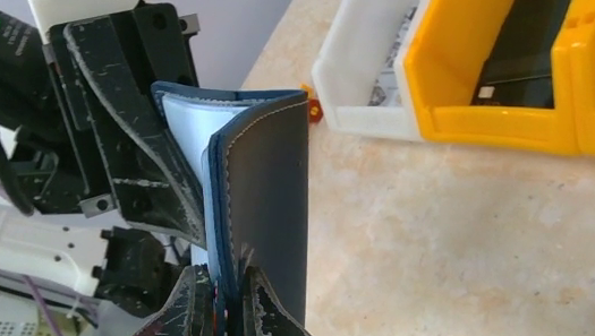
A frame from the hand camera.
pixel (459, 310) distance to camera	35.4 cm.
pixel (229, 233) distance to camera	11.6 cm.
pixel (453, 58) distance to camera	40.2 cm.
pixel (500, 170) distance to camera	38.1 cm.
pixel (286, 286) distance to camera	17.1 cm.
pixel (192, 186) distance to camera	19.8 cm.
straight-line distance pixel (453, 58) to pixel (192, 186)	27.7 cm.
